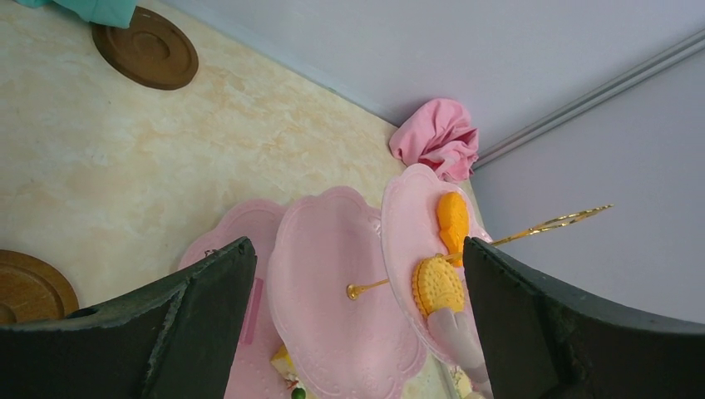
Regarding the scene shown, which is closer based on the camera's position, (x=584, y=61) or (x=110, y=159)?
(x=110, y=159)

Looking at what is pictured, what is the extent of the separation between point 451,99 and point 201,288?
754 millimetres

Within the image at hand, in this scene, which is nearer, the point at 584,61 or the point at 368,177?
the point at 368,177

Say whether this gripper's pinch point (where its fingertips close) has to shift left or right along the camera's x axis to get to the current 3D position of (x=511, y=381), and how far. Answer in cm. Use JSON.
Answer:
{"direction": "right", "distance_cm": 4.4}

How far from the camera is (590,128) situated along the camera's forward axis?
31.80 inches

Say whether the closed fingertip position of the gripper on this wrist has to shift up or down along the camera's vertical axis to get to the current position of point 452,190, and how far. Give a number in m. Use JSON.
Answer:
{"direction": "up", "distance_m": 0.027}

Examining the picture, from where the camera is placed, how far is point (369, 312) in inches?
13.55

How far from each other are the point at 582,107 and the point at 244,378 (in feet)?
2.861

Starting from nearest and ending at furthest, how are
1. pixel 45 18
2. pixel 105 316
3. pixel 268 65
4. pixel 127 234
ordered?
pixel 105 316 < pixel 127 234 < pixel 45 18 < pixel 268 65

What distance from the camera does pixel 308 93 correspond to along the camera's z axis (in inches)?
23.88

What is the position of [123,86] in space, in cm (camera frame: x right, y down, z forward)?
(-25.3, -12.2, 38.3)

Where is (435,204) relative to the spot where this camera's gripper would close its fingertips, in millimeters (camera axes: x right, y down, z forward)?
(64, -15, 149)

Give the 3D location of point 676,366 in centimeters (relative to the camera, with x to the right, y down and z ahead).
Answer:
(4.5, 2.4, 5.0)

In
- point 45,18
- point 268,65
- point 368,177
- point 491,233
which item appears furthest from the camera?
point 491,233

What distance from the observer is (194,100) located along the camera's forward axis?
1.437 feet

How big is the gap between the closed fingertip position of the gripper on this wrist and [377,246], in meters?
0.238

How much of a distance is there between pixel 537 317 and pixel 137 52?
47.4 cm

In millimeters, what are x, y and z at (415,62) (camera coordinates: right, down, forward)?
(106, -256, 670)

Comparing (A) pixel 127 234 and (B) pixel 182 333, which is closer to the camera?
(B) pixel 182 333

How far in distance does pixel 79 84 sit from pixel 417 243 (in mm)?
362

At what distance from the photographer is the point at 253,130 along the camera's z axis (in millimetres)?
484

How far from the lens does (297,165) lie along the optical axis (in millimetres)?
513

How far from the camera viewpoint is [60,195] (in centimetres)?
30.1

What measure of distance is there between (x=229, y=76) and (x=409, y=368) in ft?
1.416

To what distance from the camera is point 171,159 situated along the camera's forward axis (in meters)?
0.385

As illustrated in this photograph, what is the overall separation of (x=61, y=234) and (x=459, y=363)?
0.324 metres

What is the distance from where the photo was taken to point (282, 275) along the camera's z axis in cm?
28.3
